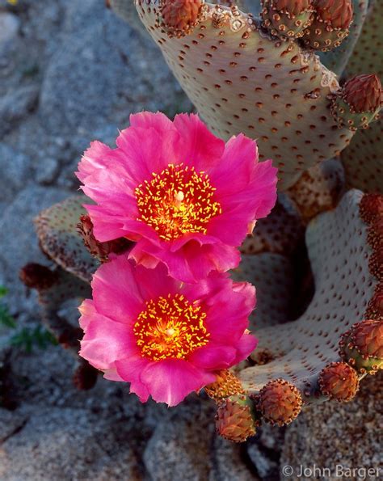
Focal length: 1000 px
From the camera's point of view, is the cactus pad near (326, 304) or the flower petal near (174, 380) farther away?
the cactus pad
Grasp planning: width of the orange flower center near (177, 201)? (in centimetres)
3.0 centimetres
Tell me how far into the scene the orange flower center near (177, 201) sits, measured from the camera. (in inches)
14.5 inches
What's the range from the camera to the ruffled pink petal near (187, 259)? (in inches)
14.0 inches
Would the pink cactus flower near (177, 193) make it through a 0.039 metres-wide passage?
no
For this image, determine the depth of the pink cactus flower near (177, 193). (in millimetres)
369 millimetres
